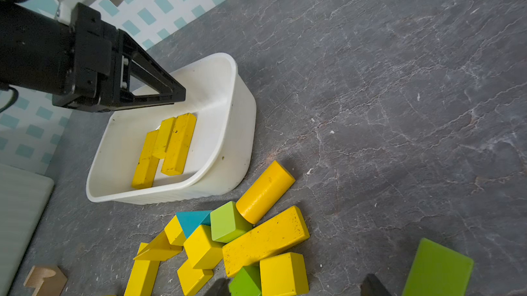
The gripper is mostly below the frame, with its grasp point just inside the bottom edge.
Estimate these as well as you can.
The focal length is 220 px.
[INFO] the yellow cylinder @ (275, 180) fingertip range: 0.129 meters
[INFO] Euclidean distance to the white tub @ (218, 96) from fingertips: 0.299 meters
